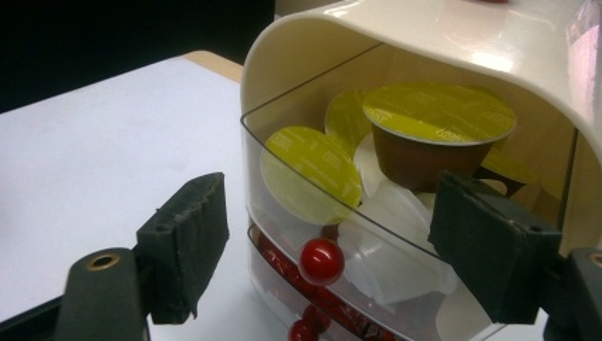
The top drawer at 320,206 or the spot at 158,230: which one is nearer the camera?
the spot at 158,230
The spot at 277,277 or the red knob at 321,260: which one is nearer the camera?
the red knob at 321,260
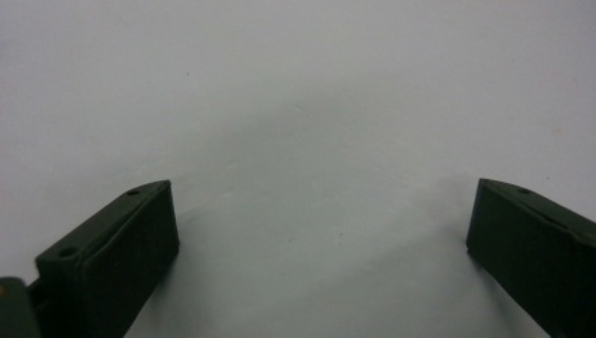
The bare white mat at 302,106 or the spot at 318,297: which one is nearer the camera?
the spot at 318,297
